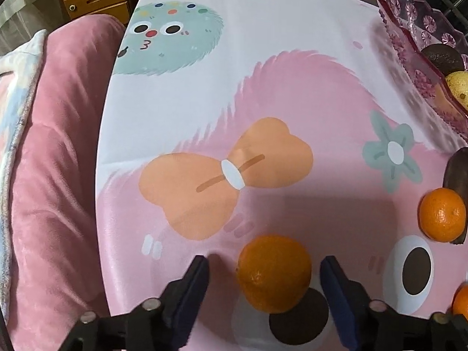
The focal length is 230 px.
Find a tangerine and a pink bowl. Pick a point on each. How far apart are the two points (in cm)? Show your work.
Tangerine: at (274, 267), depth ≈ 10.1 cm
Pink bowl: at (404, 30), depth ≈ 11.1 cm
Gap across the image ≈ 19.1 cm
Depth gap = 11.1 - 10.1 = 1.0 cm
Distance = sqrt(gap across the image^2 + depth gap^2) = sqrt(19.1^2 + 1.0^2) = 19.1 cm
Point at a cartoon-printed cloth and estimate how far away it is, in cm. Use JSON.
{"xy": [263, 106], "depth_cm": 15.3}
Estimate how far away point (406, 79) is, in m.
0.197
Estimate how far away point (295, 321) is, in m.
0.133
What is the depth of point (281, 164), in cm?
14.8
